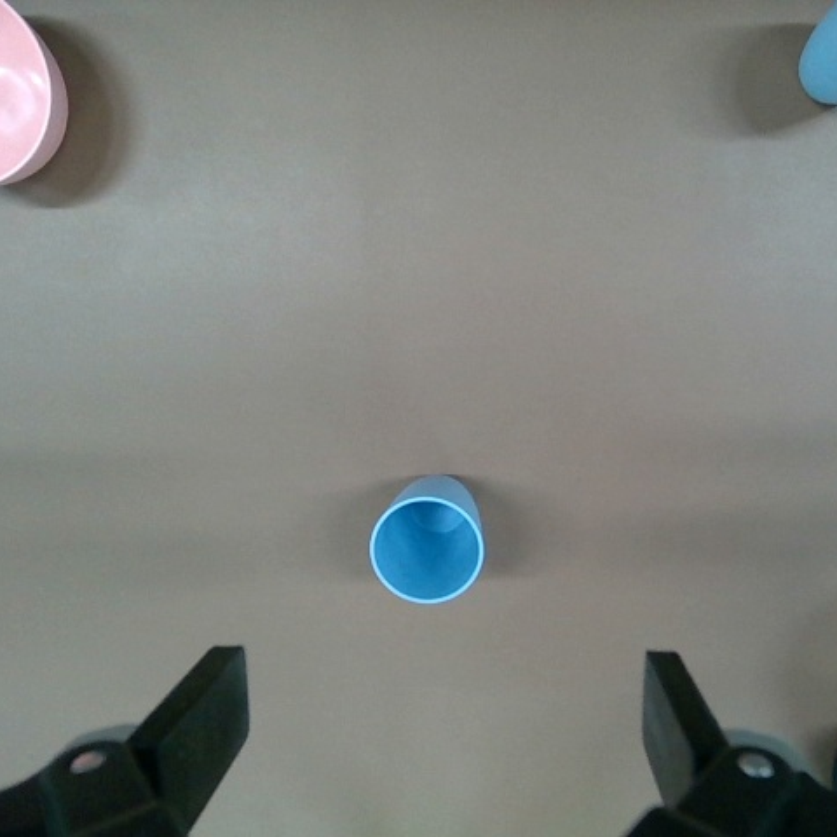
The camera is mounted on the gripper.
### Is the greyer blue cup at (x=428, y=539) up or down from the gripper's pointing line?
down

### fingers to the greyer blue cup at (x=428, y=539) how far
15.4 inches

